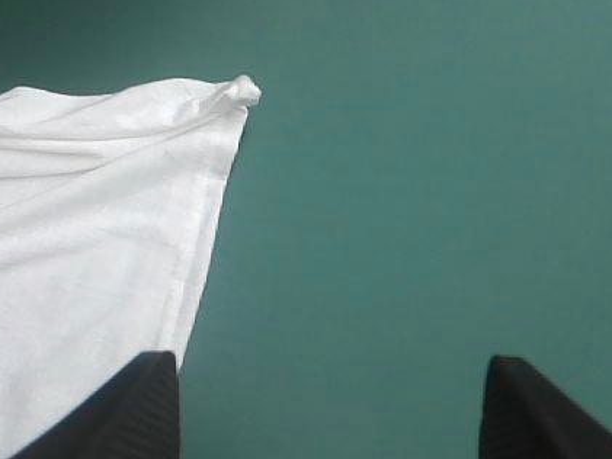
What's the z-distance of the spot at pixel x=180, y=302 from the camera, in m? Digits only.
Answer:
0.407
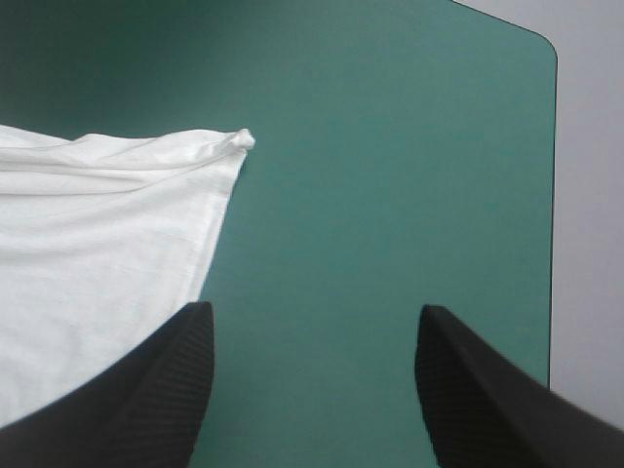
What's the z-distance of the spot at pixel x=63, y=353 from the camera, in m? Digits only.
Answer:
0.357
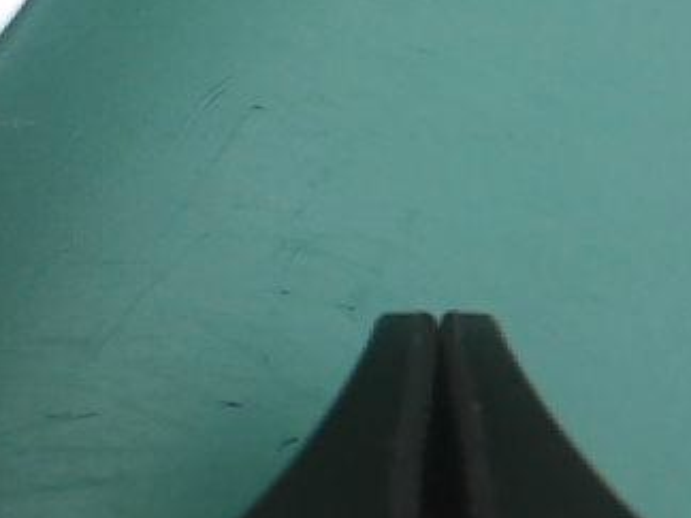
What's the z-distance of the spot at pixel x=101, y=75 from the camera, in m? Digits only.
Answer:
0.322
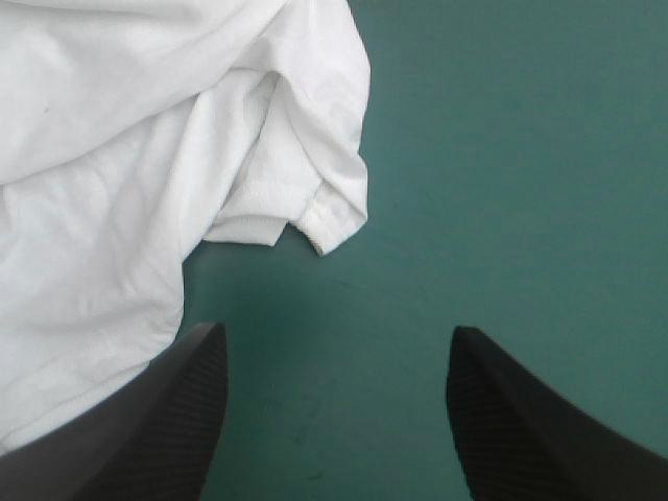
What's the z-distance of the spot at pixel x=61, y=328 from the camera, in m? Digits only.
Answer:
0.260
